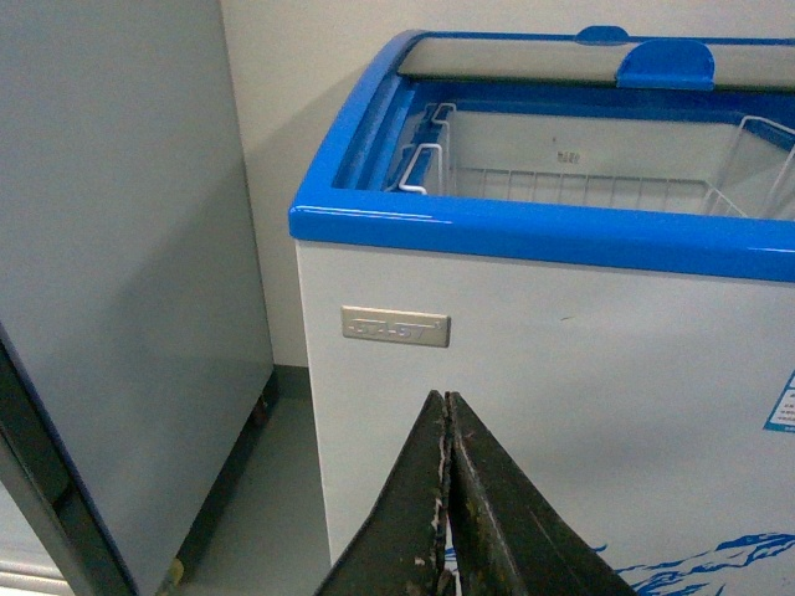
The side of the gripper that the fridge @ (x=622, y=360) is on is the right.
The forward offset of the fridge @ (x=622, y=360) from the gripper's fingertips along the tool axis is 6.6 inches.
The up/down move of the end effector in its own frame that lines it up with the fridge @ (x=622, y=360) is 4.4 inches down.
